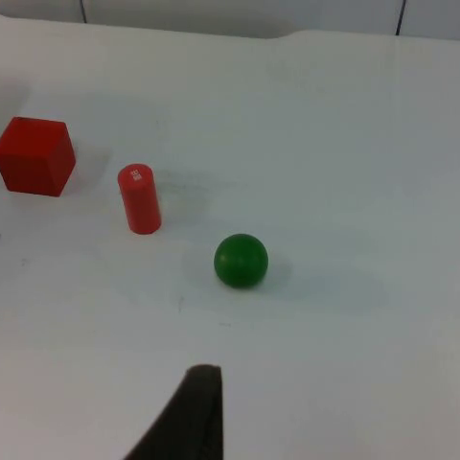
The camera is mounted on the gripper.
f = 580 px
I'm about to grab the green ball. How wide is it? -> 4.3 cm
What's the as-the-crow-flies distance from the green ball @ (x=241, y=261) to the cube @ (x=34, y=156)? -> 20.5 cm
